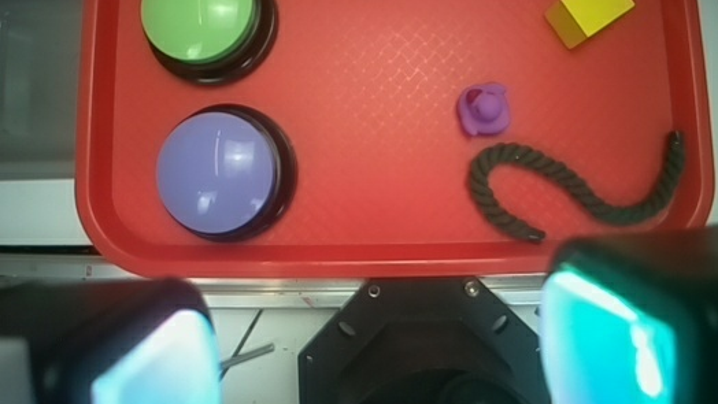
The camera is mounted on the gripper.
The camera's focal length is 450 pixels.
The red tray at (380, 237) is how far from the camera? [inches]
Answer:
about 11.3 in
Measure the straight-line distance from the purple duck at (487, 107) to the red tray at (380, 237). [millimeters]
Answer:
about 106 mm
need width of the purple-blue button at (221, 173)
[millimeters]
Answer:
about 67 mm
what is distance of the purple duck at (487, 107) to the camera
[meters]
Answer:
about 0.280 m
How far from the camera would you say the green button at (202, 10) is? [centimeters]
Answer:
about 26.8 cm
